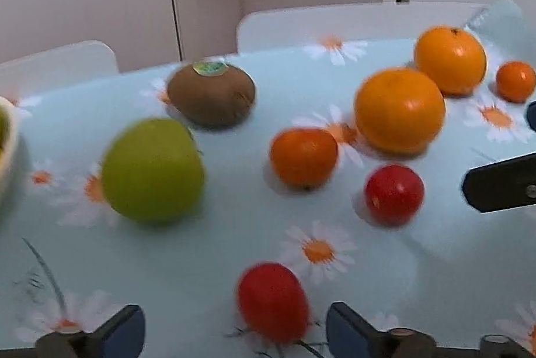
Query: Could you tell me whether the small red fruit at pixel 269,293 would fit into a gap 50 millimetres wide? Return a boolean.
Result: true
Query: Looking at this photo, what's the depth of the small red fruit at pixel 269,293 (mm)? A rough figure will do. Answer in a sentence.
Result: Seen from the camera, the small red fruit at pixel 269,293 lies at a depth of 169 millimetres.
